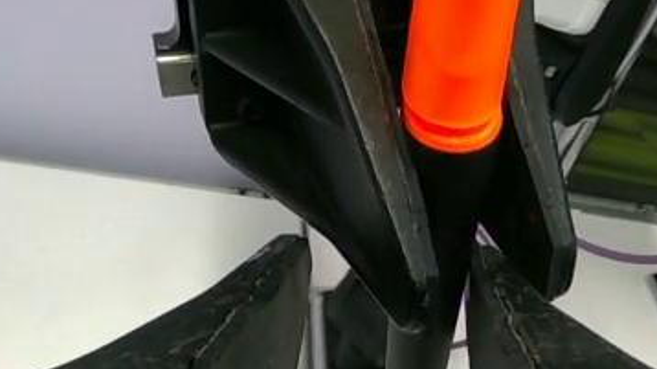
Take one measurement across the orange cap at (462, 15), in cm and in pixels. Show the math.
Physical size ~ 1.4 cm
Edges: (414, 9), (514, 23)
Size in the image = sqrt((514 - 414)**2 + (23 - 9)**2) = 101 px
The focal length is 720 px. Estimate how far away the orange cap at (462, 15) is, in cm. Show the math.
Distance from the camera = focal length * physical size / size in the image = 720 * 1.4 / 101 = 10.0 cm
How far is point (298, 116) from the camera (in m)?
0.155
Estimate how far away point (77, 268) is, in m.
0.703
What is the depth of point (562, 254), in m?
0.122
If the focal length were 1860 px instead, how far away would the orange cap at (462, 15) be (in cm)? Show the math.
Distance from the camera = focal length * physical size / size in the image = 1860 * 1.4 / 101 = 25.8 cm
